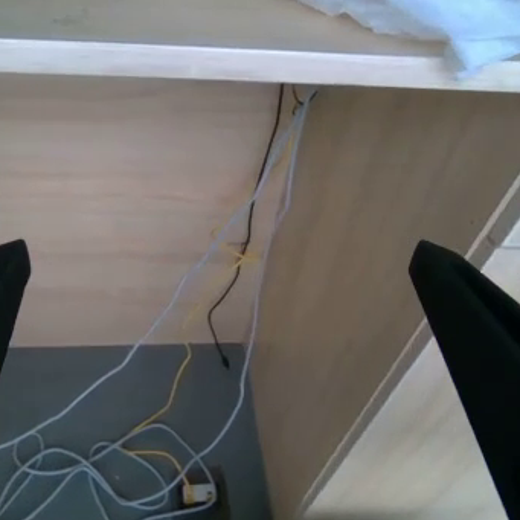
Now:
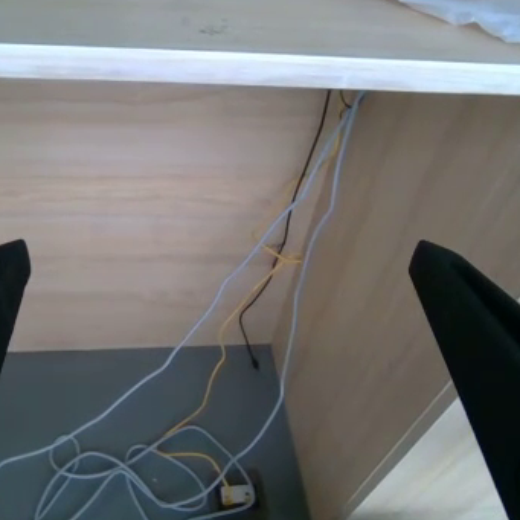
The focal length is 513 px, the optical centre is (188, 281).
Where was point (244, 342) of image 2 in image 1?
[213, 340]
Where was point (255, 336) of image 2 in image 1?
[225, 334]
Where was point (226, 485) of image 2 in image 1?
[187, 483]
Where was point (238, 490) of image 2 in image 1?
[200, 488]
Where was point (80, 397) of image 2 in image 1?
[47, 393]
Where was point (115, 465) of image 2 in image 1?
[77, 462]
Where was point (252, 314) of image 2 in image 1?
[220, 313]
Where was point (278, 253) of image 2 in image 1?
[240, 252]
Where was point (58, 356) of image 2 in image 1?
[28, 352]
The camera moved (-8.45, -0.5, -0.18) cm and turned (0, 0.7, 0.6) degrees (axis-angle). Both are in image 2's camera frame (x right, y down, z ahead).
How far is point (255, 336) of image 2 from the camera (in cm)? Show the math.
In image 1: (225, 334)
Lens distortion: small
With the camera's turn undone = (225, 334) rotated by (0, -0.7, -0.6) degrees = (219, 334)
Parallax in x = 219 - 255 = -36 px
Pixels from centre = 219 - 188 = 31 px
Depth = (focal length * move right - pixels from centre * move ahead) / parallax = (513 * (-8.45) - 31 * (-0.18)) / (-36) = (-4334.85 - (-5.58)) / (-36) = -4329.27 / (-36) = 120.3 cm
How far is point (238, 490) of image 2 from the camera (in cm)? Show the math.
In image 1: (200, 488)
Lens distortion: small
With the camera's turn undone = (200, 488) rotated by (0, -0.7, -0.6) degrees = (196, 488)
Parallax in x = 196 - 238 = -42 px
Pixels from centre = 196 - 188 = 8 px
Depth = (focal length * move right - pixels from centre * move ahead) / parallax = (513 * (-8.45) - 8 * (-0.18)) / (-42) = (-4334.85 - (-1.44)) / (-42) = -4333.41 / (-42) = 103.2 cm
